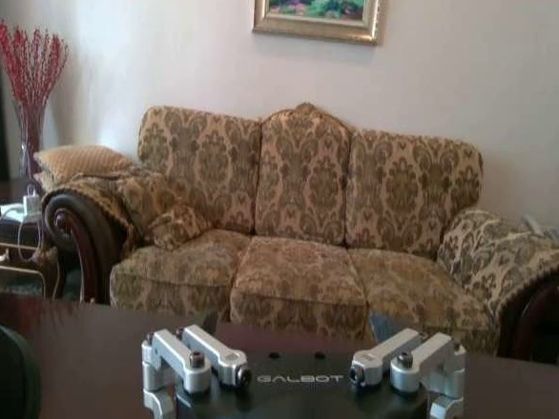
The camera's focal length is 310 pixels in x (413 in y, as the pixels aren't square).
I want to know how far pixel (274, 15) is from the camera.
A. 4.59 metres B. 2.11 metres C. 0.97 metres

B. 2.11 metres

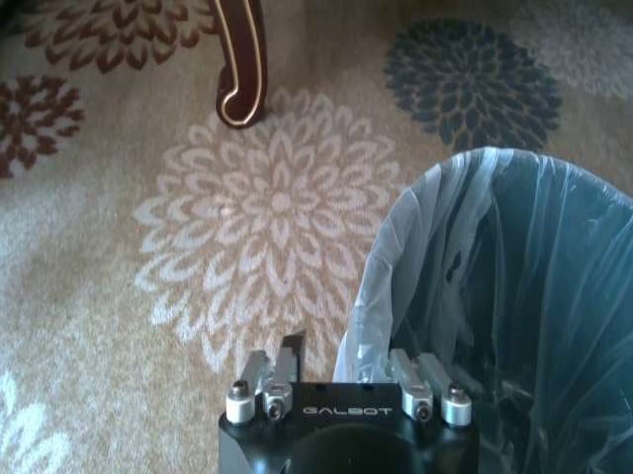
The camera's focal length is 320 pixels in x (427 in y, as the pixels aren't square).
I want to know how far pixel (140, 53) is from the camera.
A. 0.76 metres B. 0.42 metres

A. 0.76 metres

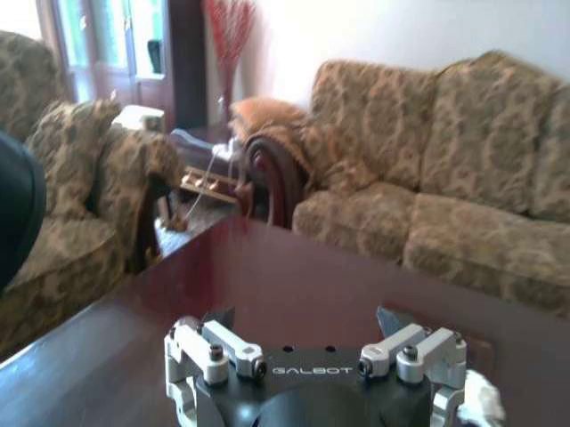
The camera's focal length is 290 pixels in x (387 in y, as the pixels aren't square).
I want to know how far pixel (63, 133) is from the camera.
A. 0.62 metres B. 1.22 metres

B. 1.22 metres

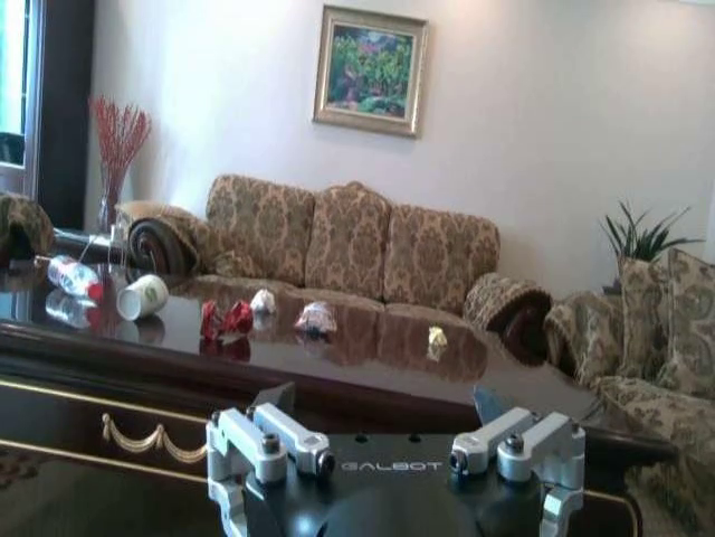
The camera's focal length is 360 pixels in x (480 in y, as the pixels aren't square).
I want to know how far pixel (200, 286) is from the camera.
A. 0.43 metres B. 0.78 metres C. 1.42 metres

C. 1.42 metres

